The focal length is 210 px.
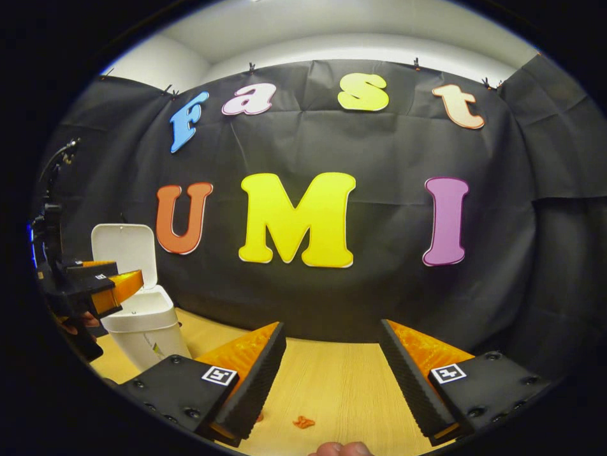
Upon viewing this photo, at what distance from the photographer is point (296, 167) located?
620 millimetres

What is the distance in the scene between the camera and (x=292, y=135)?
64.5 cm

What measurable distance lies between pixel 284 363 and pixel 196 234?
572mm

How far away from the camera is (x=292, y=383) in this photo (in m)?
0.411

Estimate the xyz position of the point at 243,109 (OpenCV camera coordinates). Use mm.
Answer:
(-270, -550, 689)

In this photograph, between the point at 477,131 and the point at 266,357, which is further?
the point at 477,131

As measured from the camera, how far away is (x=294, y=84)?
0.685 metres

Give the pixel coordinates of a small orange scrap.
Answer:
(304, 421)

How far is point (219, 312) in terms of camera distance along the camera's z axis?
0.688m

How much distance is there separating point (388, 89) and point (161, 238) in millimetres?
1157

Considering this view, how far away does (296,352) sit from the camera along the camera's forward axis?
578 mm

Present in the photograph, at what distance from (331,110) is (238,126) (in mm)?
359

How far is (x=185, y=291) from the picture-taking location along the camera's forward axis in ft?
2.258

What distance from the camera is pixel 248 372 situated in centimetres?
7.4

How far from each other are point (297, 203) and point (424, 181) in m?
0.403

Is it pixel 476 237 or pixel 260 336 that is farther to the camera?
pixel 476 237

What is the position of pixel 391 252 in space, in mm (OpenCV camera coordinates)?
(251, 80, 541)

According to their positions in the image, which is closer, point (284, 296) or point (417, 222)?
point (417, 222)
